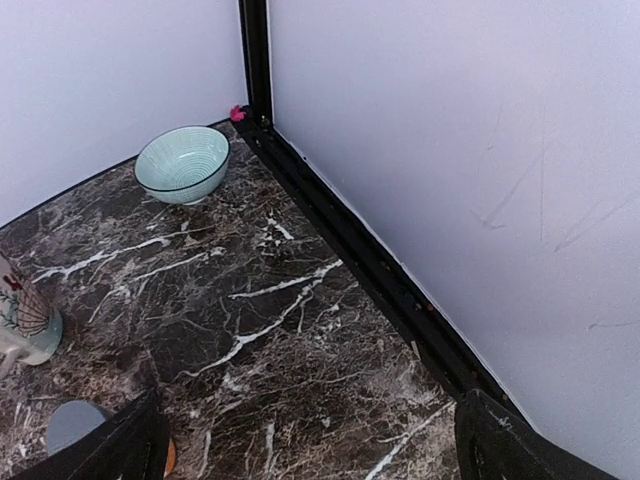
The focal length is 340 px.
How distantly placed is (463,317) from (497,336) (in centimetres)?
4.3

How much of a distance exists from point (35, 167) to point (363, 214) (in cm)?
46.9

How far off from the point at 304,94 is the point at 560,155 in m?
0.315

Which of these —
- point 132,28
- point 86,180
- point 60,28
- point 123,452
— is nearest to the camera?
point 123,452

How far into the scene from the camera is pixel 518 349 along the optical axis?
10.41 inches

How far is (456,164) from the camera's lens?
0.258 m

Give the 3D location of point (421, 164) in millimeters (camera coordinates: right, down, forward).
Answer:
(100, -68, 293)

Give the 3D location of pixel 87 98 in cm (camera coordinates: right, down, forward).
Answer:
(-30.1, -19.2, 36.8)

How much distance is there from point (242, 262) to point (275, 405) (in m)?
0.146

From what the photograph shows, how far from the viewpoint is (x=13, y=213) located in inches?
15.44

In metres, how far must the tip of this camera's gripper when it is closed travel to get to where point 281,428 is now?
0.188

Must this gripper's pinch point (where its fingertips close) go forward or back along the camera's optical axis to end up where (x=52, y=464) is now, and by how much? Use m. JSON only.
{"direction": "back", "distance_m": 0.045}

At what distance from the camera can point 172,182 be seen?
37.8 centimetres

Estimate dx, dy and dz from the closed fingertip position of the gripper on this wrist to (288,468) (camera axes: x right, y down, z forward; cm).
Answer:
(-1.8, 12.9, 13.7)

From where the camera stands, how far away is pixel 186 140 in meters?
0.385

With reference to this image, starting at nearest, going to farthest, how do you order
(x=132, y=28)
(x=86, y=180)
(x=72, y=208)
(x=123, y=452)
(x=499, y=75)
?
(x=123, y=452) → (x=499, y=75) → (x=132, y=28) → (x=72, y=208) → (x=86, y=180)

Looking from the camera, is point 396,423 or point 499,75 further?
point 396,423

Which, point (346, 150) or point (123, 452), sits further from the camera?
point (346, 150)

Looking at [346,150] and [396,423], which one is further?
[346,150]

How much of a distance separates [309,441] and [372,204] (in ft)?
0.841

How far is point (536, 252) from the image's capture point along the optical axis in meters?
0.218

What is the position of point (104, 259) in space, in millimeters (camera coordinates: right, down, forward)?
(-235, 22, 342)

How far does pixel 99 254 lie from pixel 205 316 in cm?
16.0

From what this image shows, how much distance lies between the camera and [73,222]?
1.221 ft

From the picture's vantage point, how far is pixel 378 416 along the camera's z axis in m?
0.256

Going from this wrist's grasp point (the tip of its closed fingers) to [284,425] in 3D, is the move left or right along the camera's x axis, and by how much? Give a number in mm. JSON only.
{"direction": "left", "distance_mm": 22}

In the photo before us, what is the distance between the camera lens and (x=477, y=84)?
8.14 inches
